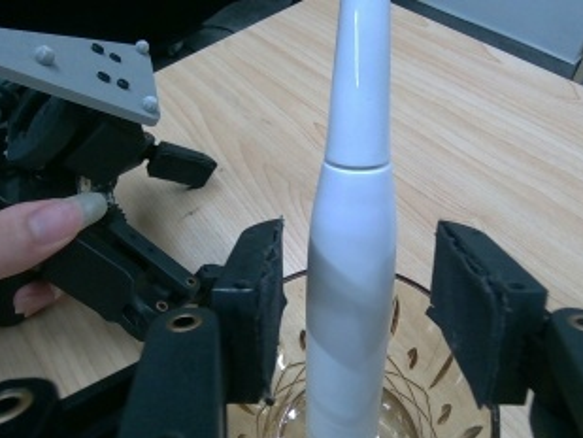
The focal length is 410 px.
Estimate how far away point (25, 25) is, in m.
1.041
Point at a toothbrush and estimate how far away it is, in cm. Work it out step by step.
Location: (353, 219)
Opposite edges: (312, 224), (394, 228)
Size in the image = √((394 - 312)² + (228 - 224)²) = 82 px
Physical size ≈ 1.8 cm
Depth = focal length · physical size / size in the image = 410 · 1.8 / 82 = 9.0 cm
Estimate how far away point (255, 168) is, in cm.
29.6
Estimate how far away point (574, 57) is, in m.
1.171
